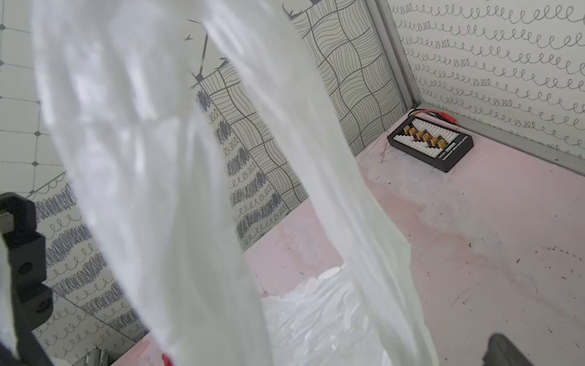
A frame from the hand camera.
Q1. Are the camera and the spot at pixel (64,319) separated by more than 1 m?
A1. No.

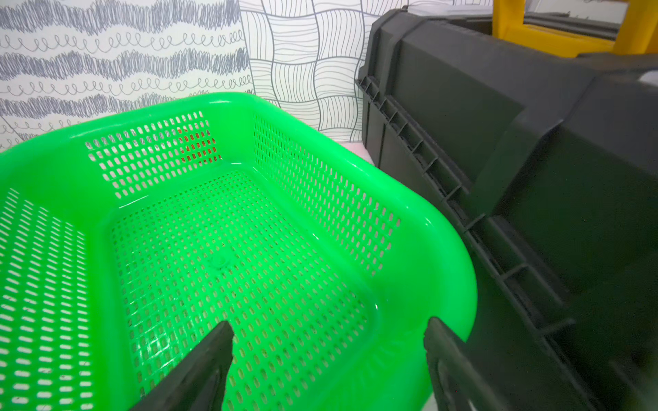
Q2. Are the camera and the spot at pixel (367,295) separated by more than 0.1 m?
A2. Yes.

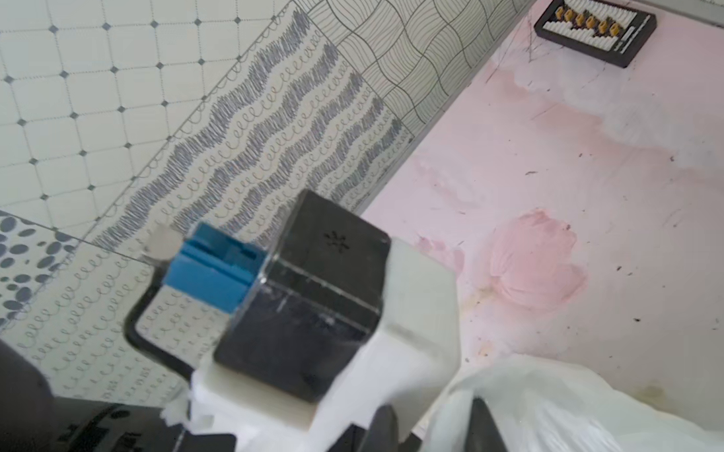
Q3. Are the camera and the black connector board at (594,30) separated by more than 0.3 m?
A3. Yes.

